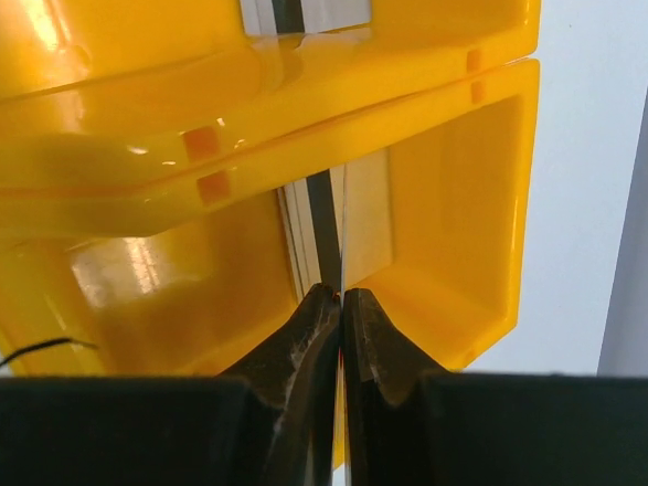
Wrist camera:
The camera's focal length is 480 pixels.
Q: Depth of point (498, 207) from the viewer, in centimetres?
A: 18.3 cm
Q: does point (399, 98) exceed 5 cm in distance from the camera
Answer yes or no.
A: Yes
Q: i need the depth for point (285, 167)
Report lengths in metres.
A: 0.113 m
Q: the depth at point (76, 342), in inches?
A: 5.2 in
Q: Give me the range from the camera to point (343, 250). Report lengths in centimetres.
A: 23.4 cm
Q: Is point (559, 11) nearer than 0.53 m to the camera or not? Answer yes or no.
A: Yes
